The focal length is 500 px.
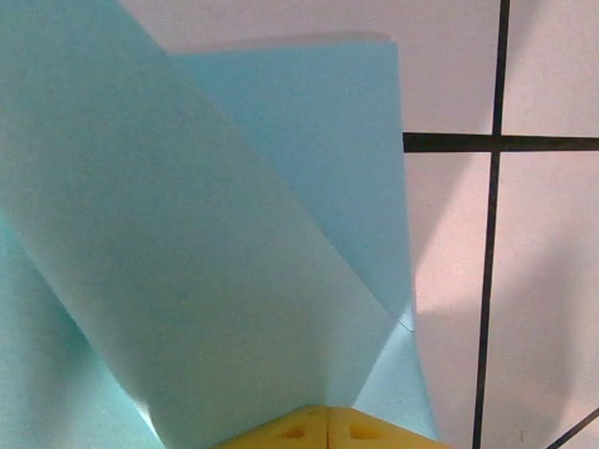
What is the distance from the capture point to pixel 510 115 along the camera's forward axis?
0.395 ft

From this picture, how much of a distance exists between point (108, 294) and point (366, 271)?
0.161ft

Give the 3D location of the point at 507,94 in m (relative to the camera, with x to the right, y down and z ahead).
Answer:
(0.050, -0.031, 0.118)

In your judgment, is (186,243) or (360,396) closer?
(186,243)

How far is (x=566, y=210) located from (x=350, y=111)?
9.1cm

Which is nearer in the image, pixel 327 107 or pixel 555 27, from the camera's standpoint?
pixel 327 107

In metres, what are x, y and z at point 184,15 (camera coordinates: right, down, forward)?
(-0.016, -0.028, 0.069)

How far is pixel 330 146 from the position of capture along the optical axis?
0.286 ft

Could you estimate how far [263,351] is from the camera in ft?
0.264

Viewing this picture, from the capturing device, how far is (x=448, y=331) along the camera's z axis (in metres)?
0.115

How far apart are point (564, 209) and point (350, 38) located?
0.307ft

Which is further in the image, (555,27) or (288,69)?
(555,27)

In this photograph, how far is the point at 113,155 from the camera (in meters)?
0.063

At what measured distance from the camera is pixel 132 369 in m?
0.068

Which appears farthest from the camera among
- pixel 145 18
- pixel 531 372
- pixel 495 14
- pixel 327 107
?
pixel 531 372

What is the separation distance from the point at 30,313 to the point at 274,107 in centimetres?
4.5

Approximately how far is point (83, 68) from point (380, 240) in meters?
0.060

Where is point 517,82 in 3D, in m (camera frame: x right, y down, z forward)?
(0.053, -0.034, 0.120)

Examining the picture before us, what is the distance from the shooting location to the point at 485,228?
4.70 inches

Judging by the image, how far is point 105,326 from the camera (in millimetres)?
65

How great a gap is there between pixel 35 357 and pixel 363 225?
58mm

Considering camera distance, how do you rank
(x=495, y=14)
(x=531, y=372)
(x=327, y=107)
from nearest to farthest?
1. (x=327, y=107)
2. (x=495, y=14)
3. (x=531, y=372)

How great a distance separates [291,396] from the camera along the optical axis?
0.085 m
